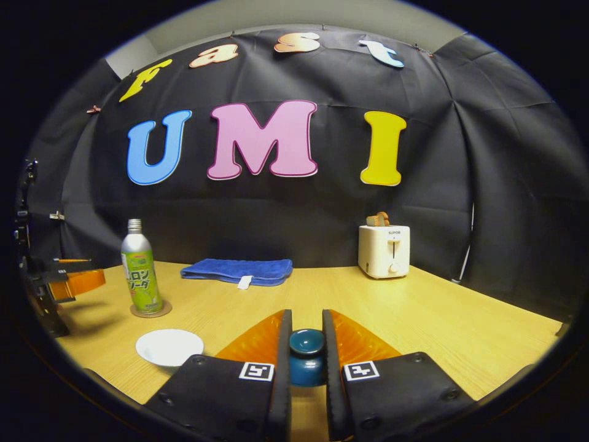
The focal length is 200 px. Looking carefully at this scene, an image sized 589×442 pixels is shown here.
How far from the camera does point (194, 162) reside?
24.78 inches

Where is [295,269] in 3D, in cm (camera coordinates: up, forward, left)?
(-20.8, 72.4, -0.1)

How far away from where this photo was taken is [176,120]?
0.566m

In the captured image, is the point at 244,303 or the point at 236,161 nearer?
the point at 244,303

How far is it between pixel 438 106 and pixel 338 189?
24.43 inches

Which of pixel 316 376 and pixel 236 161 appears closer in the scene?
pixel 316 376

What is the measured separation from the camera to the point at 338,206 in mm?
686

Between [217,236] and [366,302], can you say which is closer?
[366,302]

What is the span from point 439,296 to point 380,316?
17.2 centimetres

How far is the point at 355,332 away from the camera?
98 mm

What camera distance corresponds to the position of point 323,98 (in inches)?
23.06

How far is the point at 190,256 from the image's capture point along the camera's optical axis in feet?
2.353

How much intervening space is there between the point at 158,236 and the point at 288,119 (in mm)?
728

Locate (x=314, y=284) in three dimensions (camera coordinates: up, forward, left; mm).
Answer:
(-209, 543, -58)

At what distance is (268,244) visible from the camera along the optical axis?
71.6 centimetres

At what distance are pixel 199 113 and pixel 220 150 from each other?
0.726 feet

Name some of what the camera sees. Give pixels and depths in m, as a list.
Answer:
- worktop (433, 319): 0.242 m
- dark blue teacup lid (306, 351): 0.090 m

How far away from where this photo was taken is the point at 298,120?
0.606m
